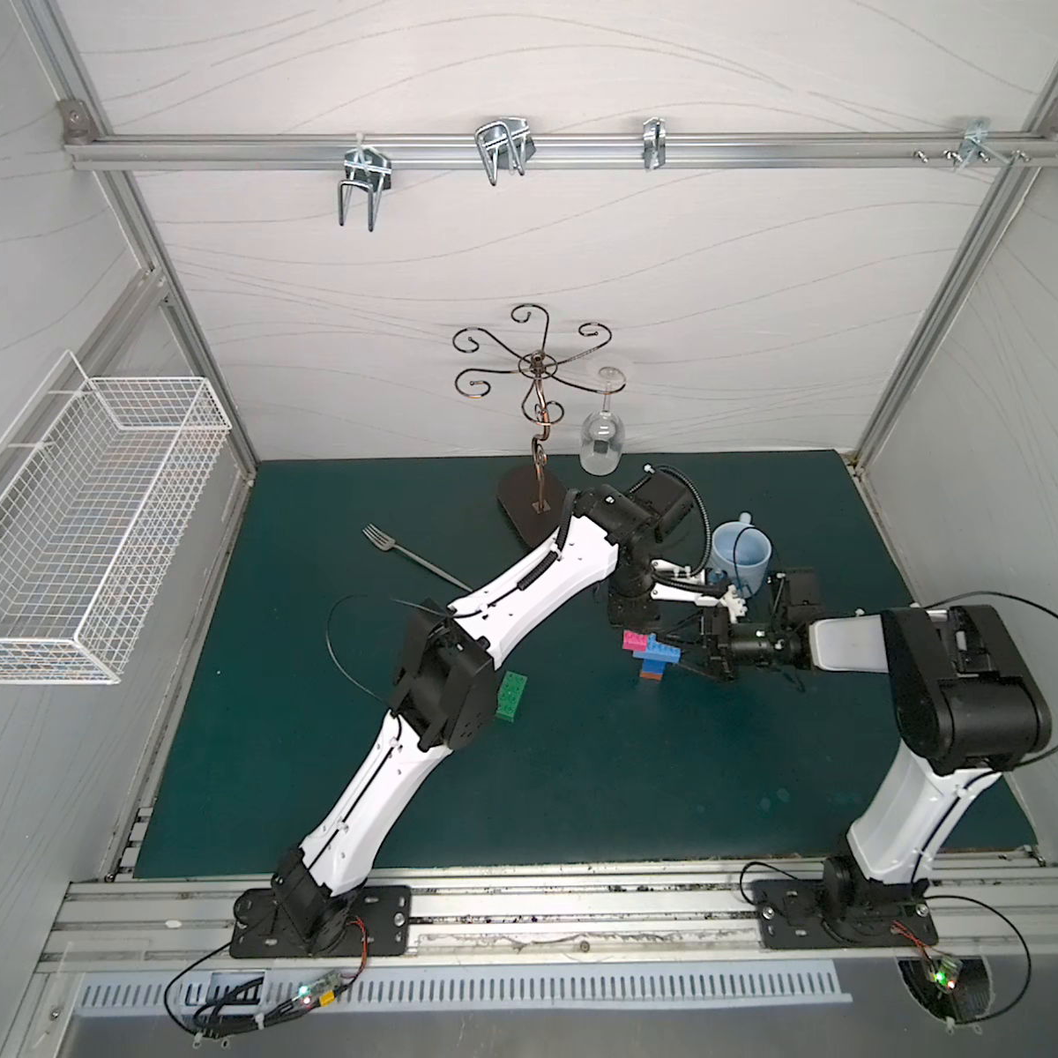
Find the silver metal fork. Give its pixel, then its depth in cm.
(379, 538), 113.3 cm
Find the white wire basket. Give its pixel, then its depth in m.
(54, 553), 0.699 m
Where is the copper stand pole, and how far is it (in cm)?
(538, 369), 91.6 cm
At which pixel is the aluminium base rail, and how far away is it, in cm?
(990, 905), 68.1 cm
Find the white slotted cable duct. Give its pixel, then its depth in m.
(208, 990), 0.717 m
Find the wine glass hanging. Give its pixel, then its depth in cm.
(603, 440), 100.3 cm
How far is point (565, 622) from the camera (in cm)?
64.4
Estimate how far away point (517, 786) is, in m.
0.861
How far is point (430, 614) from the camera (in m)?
0.589
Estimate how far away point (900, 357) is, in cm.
110.1
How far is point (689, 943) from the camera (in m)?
0.748
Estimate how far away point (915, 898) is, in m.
0.662
